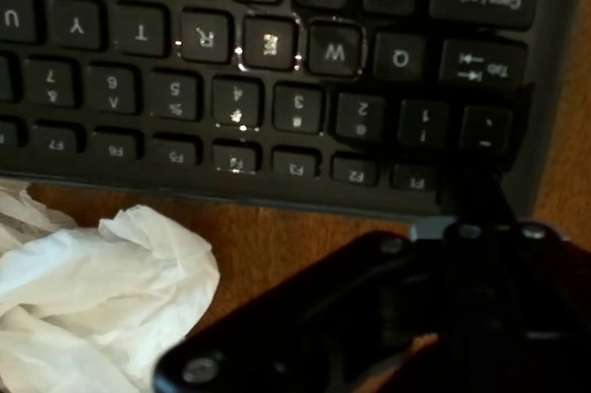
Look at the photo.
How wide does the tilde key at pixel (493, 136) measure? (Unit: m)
roughly 0.014 meters
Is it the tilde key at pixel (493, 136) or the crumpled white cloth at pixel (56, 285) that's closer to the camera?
the tilde key
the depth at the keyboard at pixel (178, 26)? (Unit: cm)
roughly 16.3 centimeters
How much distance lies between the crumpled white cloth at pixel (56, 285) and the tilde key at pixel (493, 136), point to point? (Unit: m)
roughly 0.163 meters
